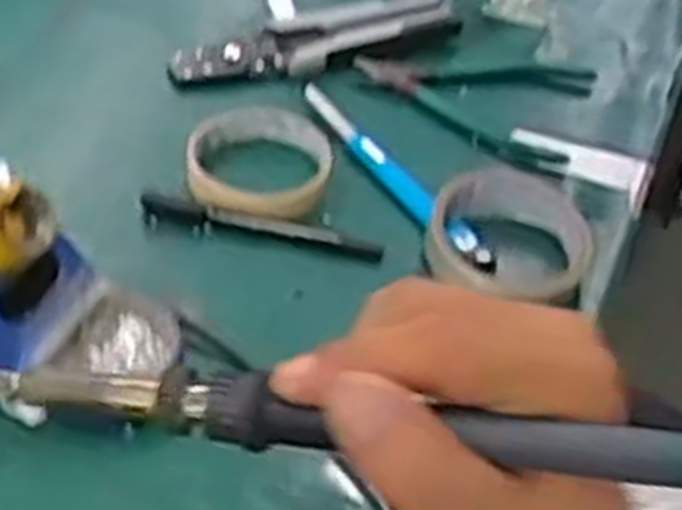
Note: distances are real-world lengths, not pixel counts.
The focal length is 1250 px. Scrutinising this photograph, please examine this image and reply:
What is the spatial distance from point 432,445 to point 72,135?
495mm

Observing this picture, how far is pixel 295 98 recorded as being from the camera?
77.2 centimetres

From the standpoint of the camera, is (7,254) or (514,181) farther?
(514,181)

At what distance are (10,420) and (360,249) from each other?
0.696ft

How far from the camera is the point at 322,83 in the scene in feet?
2.567

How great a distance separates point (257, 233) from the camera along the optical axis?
68.4 cm

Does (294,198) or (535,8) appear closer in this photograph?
(294,198)

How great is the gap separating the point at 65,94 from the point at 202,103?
0.086 metres

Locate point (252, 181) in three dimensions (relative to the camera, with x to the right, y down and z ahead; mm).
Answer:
(-52, -44, 735)

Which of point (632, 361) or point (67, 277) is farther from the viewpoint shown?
point (632, 361)

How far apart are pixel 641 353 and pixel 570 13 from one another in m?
1.025

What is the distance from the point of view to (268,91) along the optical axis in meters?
0.775

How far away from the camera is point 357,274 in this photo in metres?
0.675

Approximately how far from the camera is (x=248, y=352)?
24.95 inches

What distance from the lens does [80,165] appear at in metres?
0.754

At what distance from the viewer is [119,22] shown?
2.530 ft

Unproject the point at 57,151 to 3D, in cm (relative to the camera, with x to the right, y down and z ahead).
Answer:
(-17.5, -6.4, 75.9)

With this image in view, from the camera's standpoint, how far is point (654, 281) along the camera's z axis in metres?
1.750

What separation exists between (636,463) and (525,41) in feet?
1.823

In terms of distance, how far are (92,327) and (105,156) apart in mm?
174

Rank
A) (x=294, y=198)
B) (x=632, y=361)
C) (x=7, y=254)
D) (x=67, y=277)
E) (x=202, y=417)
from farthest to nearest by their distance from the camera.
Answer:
(x=632, y=361)
(x=294, y=198)
(x=67, y=277)
(x=7, y=254)
(x=202, y=417)

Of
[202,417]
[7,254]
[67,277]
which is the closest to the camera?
[202,417]

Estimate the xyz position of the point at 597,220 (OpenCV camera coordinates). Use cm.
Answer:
(14.4, -2.0, 71.4)
